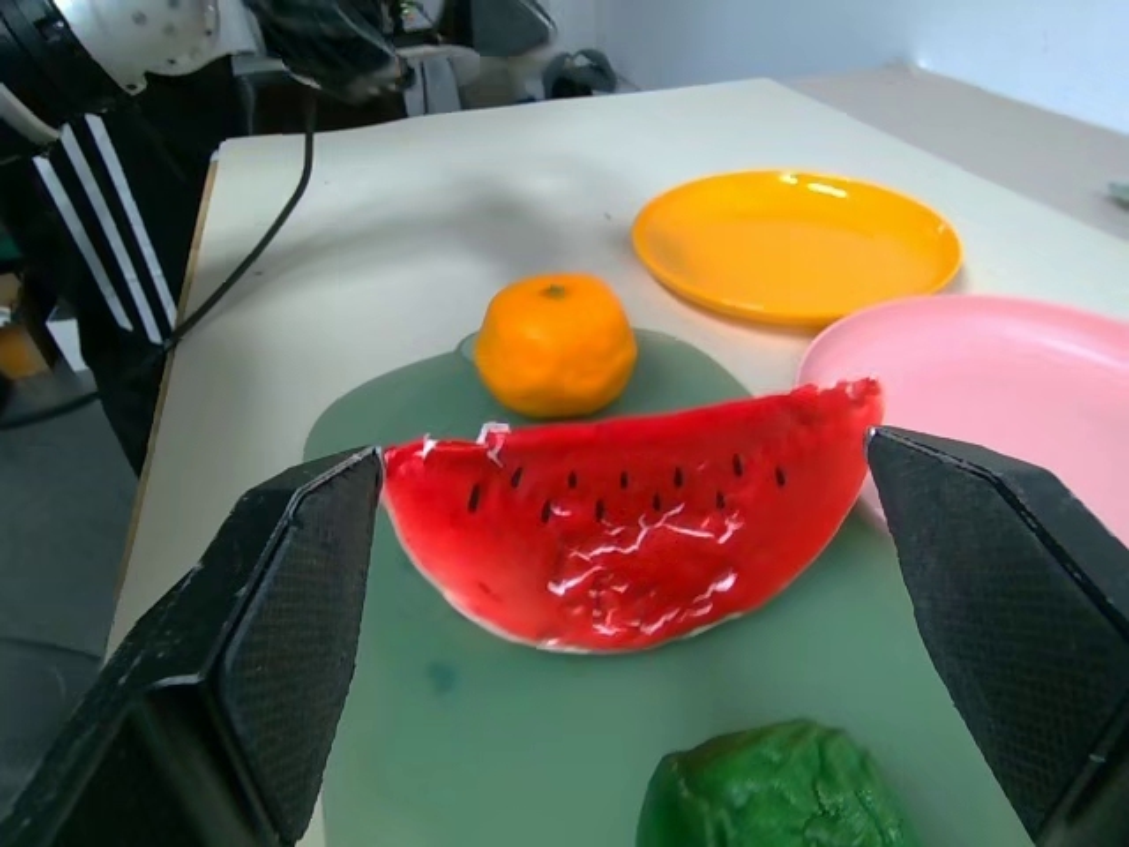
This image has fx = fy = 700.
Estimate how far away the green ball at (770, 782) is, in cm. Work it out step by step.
Real span ~ 5.3 cm
Opposite edges: (650, 782), (886, 782)
Span in the image = 886 - 650 = 236 px
Distance = focal length * real span / span in the image = 700 * 5.3 / 236 = 15.7 cm
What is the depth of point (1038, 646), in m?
0.07
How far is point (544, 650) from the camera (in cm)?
23.5
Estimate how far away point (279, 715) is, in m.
0.07
